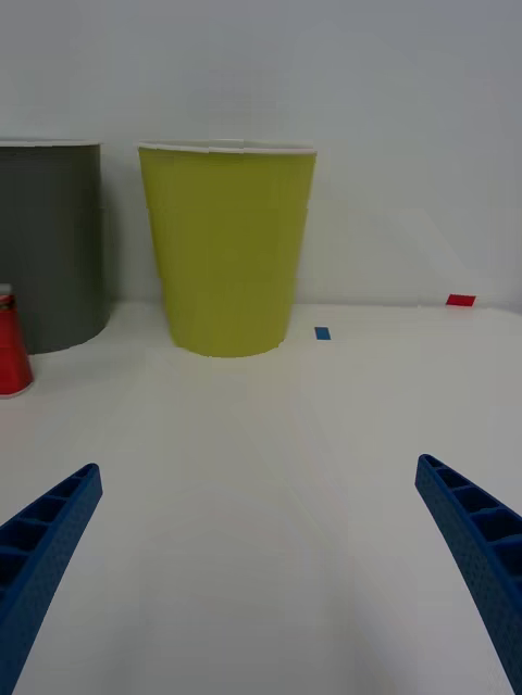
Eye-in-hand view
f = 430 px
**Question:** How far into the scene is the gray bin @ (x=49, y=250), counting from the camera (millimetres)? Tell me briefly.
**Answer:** The gray bin @ (x=49, y=250) sits 457 mm from the camera.

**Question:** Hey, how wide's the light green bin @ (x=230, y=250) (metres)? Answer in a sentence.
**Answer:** The real-world width of the light green bin @ (x=230, y=250) is close to 0.173 m.

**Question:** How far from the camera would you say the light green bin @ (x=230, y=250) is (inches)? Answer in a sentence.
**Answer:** Along the camera's viewing axis, the light green bin @ (x=230, y=250) is 17.7 in out.

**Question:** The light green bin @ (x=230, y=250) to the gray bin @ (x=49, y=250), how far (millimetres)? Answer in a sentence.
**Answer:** The actual distance between the light green bin @ (x=230, y=250) and the gray bin @ (x=49, y=250) is close to 196 mm.

